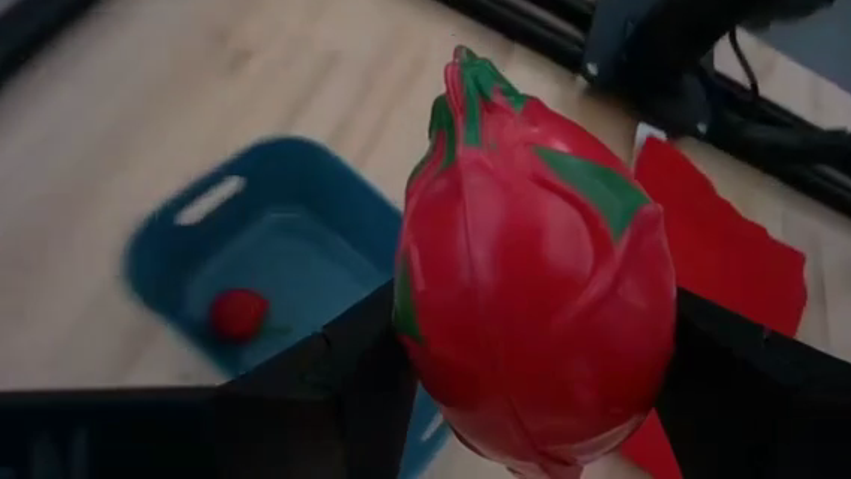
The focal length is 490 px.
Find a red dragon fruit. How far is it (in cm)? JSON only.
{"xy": [533, 264], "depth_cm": 6.9}
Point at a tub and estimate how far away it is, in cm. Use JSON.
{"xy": [269, 246], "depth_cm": 26.9}
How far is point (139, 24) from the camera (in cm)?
30.1
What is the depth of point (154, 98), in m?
0.285
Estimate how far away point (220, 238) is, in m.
0.253
